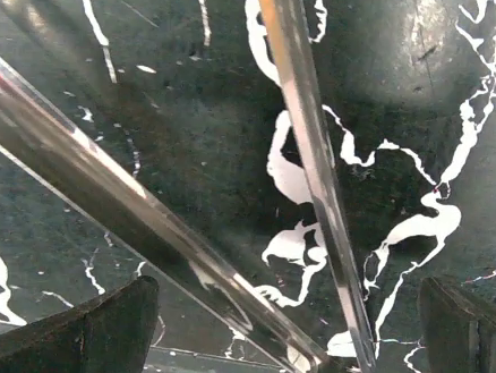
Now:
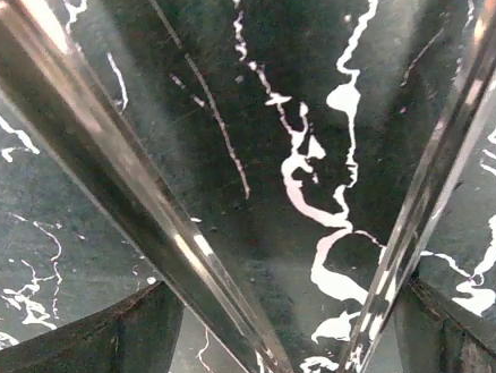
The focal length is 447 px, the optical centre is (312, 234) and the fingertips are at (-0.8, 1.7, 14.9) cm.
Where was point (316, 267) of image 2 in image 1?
[274, 154]
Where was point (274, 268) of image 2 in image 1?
[228, 149]
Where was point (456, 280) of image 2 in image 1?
[422, 189]
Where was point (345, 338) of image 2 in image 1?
[299, 261]
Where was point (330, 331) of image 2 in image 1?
[282, 249]
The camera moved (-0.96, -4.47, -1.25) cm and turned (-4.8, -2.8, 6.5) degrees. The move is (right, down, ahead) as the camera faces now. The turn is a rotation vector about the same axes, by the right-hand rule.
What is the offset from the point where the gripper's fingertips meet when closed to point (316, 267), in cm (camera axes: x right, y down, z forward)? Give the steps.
Same point in image 1: (274, 154)
Lens distortion: small
Corrected for the turn = (274, 154) rotated by (4.8, 2.8, -6.5) degrees = (284, 119)
Disparity in y = 119 - 267 = -148 px
Pixels from centre = 119 - 234 = -115 px
Depth = (focal length * move down - pixels from centre * move ahead) / disparity = (447 * (-4.47) - (-115) * (-1.25)) / (-148) = (-1998.09 - 143.75) / (-148) = -2141.84 / (-148) = 14.5 cm
Right of the camera = (x - centre x) * depth / focal length = (316 - 312) * 14.5 / 447 = 0.1 cm
Down from the camera = (y - centre y) * depth / focal length = (267 - 234) * 14.5 / 447 = 1.1 cm
Offset = (right, down, depth) - fingertips = (0.1, 1.1, 14.5) - (-0.8, 1.7, 14.9) = (0.9, -0.6, -0.4) cm
Between the fingers? yes
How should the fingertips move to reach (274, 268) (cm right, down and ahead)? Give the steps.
Same point in image 1: (228, 149)
Lens distortion: small
Corrected for the turn = (228, 149) rotated by (4.8, 2.8, -6.5) degrees = (238, 119)
Disparity in y = 119 - 268 = -149 px
Pixels from centre = 119 - 234 = -115 px
Depth = (focal length * move down - pixels from centre * move ahead) / disparity = (447 * (-4.47) - (-115) * (-1.25)) / (-149) = (-1998.09 - 143.75) / (-149) = -2141.84 / (-149) = 14.4 cm
Right of the camera = (x - centre x) * depth / focal length = (274 - 312) * 14.4 / 447 = -1.2 cm
Down from the camera = (y - centre y) * depth / focal length = (268 - 234) * 14.4 / 447 = 1.1 cm
Offset = (right, down, depth) - fingertips = (-1.2, 1.1, 14.4) - (-0.8, 1.7, 14.9) = (-0.4, -0.6, -0.5) cm
Between the fingers? yes
